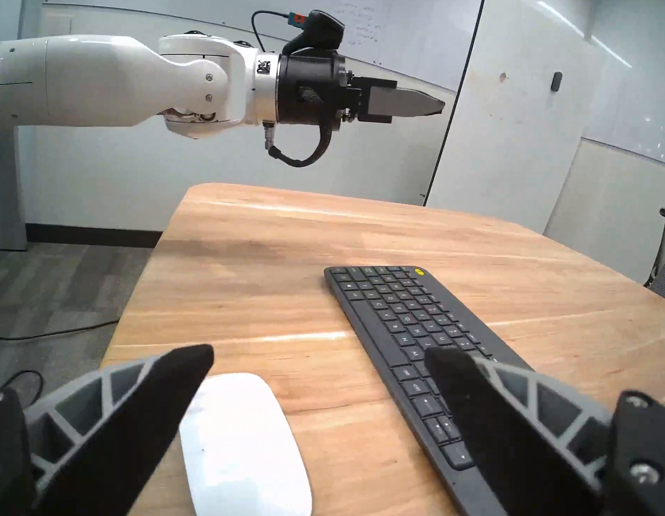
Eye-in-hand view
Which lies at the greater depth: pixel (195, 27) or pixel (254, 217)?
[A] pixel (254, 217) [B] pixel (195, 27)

[B] pixel (195, 27)

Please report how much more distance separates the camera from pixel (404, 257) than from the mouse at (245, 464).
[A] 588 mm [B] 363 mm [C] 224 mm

[B] 363 mm

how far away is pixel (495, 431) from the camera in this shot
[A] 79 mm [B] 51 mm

[A] 79 mm

